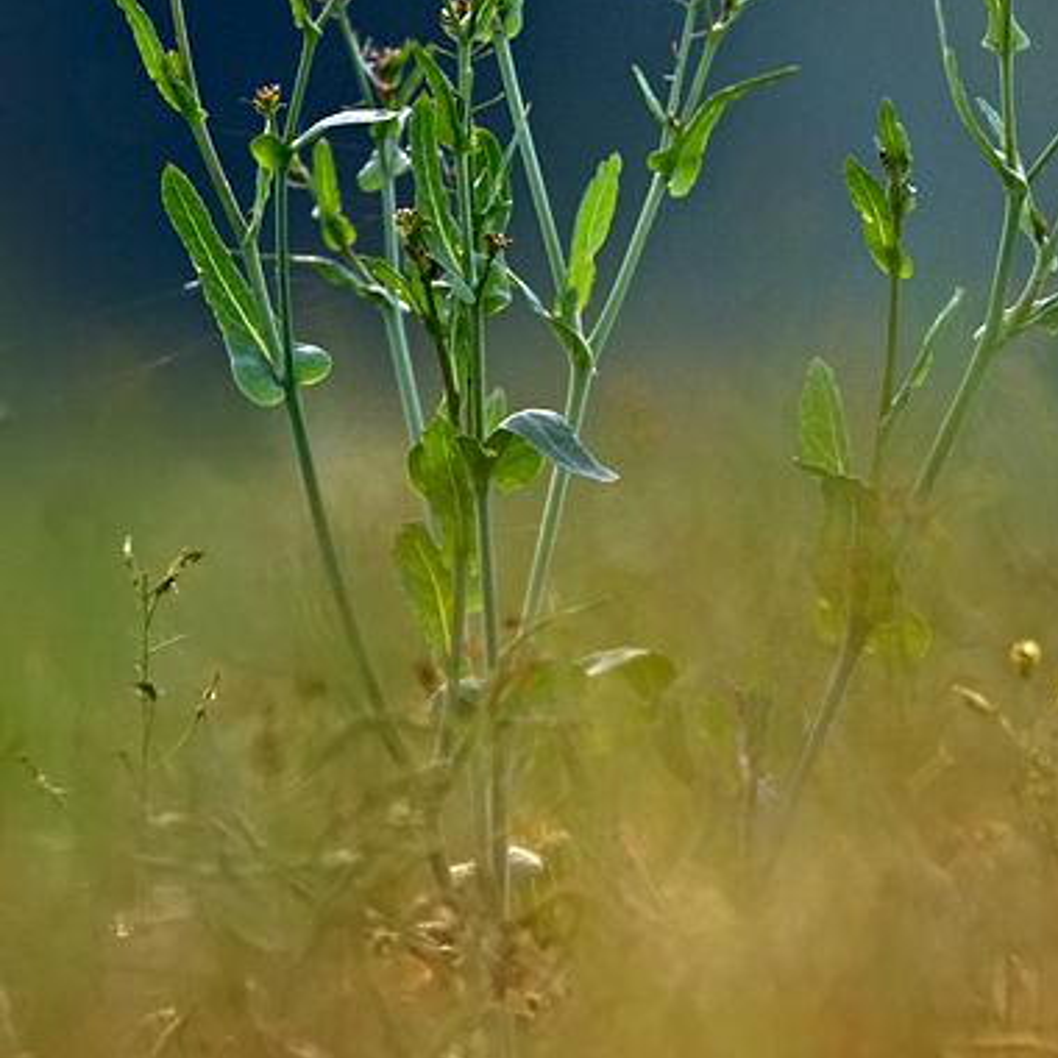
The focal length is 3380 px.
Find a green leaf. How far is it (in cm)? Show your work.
Location: (224, 290)
Opposite edges: (168, 165), (274, 405)
Size in the image = sqrt((274 - 168)^2 + (405 - 165)^2) = 262 px
Actual size: about 8.3 cm
Depth = focal length * actual size / size in the image = 3380 * 8.3 / 262 = 107.1 cm
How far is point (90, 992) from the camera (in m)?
0.878
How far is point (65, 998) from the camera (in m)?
0.879
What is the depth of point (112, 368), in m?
1.250
